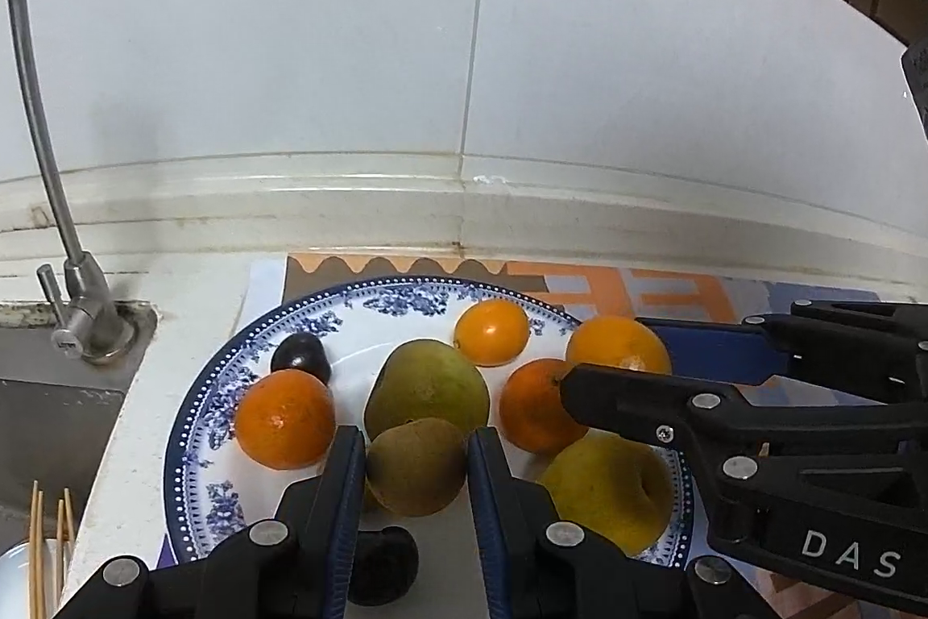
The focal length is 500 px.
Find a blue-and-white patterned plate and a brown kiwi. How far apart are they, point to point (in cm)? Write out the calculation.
Blue-and-white patterned plate: at (229, 454), depth ≈ 18.3 cm
Brown kiwi: at (418, 466), depth ≈ 11.3 cm
Gap in the image plane ≈ 7.8 cm
Depth gap = 18.3 - 11.3 = 7.0 cm
Straight-line distance = sqrt(gap in the image plane^2 + depth gap^2) = sqrt(7.8^2 + 7.0^2) = 10.5 cm
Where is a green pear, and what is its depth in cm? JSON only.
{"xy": [426, 385], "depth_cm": 17.1}
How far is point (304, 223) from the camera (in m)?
0.307
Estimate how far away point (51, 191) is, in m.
0.190
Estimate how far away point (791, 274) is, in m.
0.345
